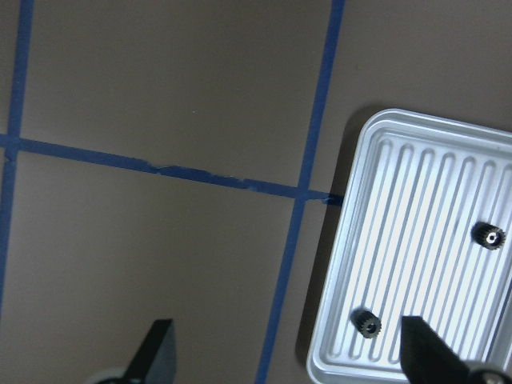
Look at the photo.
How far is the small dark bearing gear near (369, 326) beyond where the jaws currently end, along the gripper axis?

Approximately 0.177 m.

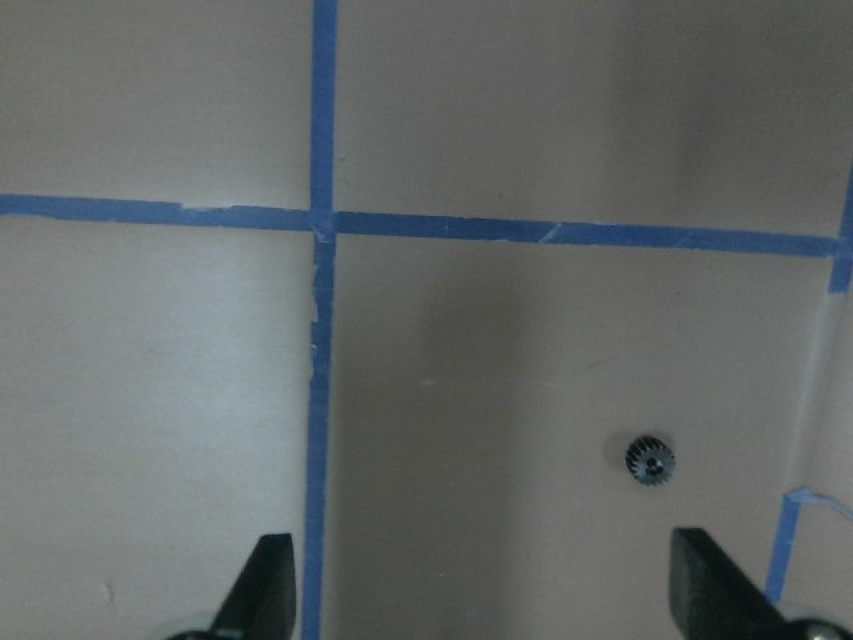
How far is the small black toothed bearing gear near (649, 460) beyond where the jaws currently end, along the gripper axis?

Approximately 0.140 m.

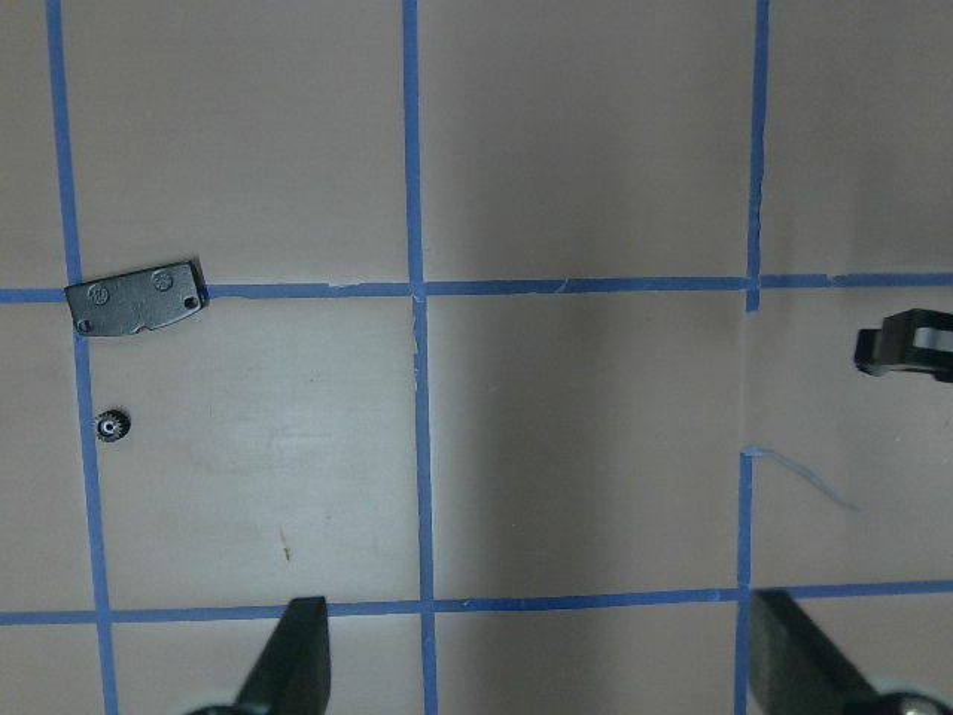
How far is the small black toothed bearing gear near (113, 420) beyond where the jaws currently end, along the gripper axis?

Approximately 0.323 m.

